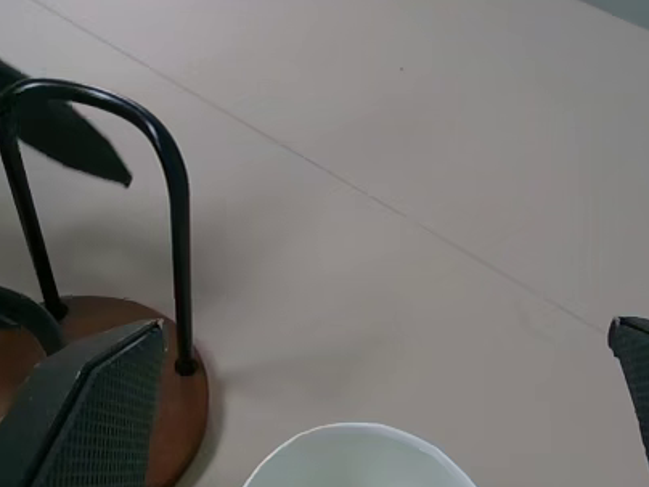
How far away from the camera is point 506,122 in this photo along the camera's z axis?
18.20 inches

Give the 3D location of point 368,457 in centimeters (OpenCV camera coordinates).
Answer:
(1.3, 6.3, 18.3)

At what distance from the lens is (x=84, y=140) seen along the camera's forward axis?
0.846 feet

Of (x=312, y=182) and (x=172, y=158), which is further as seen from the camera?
(x=312, y=182)

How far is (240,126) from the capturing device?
1.343ft

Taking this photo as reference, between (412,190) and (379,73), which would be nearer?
(412,190)

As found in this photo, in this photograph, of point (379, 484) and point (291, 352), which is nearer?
point (379, 484)

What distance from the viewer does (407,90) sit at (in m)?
0.470

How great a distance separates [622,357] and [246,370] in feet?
0.677

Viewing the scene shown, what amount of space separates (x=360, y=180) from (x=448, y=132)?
90 mm

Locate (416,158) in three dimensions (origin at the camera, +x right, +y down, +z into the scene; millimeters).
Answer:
(60, -55, 416)

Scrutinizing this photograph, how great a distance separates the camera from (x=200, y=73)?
444 millimetres

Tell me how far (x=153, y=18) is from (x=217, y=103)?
0.116 metres

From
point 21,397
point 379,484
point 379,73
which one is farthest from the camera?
point 379,73

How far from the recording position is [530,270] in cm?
36.1

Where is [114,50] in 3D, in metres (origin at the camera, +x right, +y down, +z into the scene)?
(-0.147, -0.135, 0.448)

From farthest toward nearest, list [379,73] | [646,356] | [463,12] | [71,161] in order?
[463,12]
[379,73]
[71,161]
[646,356]

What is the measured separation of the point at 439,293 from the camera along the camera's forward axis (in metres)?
0.337

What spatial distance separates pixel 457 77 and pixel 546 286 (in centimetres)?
20.7

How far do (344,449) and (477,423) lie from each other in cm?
12.3

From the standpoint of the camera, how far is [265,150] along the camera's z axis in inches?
15.59

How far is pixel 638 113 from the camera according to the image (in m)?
0.504

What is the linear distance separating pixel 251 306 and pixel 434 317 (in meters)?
0.094
